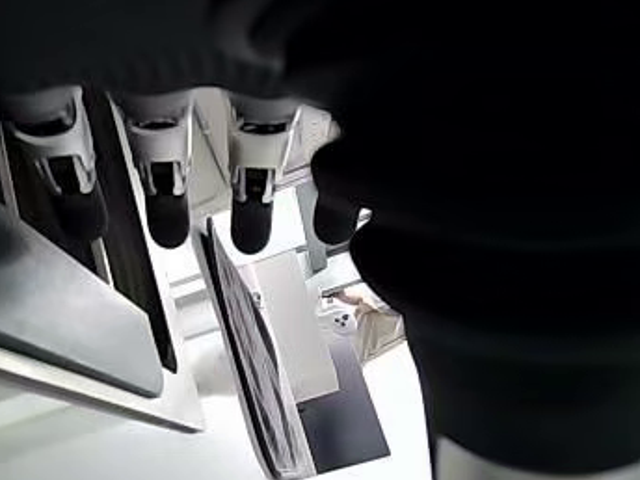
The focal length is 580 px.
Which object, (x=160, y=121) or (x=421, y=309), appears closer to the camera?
(x=421, y=309)

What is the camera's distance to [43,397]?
0.121 metres

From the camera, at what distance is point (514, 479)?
6.9 cm

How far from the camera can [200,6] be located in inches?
2.75

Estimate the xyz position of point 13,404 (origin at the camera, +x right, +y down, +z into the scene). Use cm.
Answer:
(-6.2, 3.3, 10.8)

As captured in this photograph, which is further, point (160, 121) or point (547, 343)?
point (160, 121)

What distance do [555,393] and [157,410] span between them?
0.154 metres

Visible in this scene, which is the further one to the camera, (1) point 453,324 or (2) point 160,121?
(2) point 160,121

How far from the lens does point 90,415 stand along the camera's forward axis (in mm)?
139

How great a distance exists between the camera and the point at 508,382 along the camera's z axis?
0.063 metres

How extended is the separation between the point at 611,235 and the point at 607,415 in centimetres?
2.2

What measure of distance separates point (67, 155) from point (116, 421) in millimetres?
73

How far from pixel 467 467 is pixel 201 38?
0.062 m

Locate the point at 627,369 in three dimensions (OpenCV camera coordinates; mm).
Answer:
(31, 13, 61)

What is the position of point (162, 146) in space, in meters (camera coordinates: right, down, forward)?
(-0.038, -0.022, 0.144)

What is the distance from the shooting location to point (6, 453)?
99 mm

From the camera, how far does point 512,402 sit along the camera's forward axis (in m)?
0.064

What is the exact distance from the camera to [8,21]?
76 millimetres

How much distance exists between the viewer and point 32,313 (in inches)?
4.89
